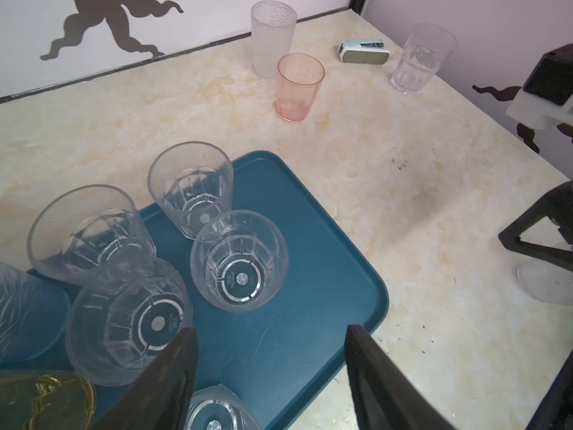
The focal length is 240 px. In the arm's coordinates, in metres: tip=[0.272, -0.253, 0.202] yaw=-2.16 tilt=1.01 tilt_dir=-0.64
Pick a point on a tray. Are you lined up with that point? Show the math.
Tray: at (270, 351)
Going straight down, the gripper lands at: (251, 353)
Error right in the image ≈ 0.021 m
Error up in the image ≈ 0.002 m
Image right, in the arm's axes = (cos(yaw), sin(yaw)) = (cos(-2.16), sin(-2.16)) = (-0.556, -0.831)
Image up, in the arm's axes = (-sin(yaw), cos(yaw)) = (0.831, -0.556)
Move = error right × image right + error up × image up = 0.021 × (-0.556, -0.831) + 0.002 × (0.831, -0.556) = (-0.010, -0.019) m
Goal = tip + move = (0.272, -0.253) + (-0.010, -0.019) = (0.262, -0.272) m
Length of the move = √((-0.010)² + (-0.019)²) = 0.021 m
Lined up (within 0.02 m)? 0.021 ≥ 0.02, so no
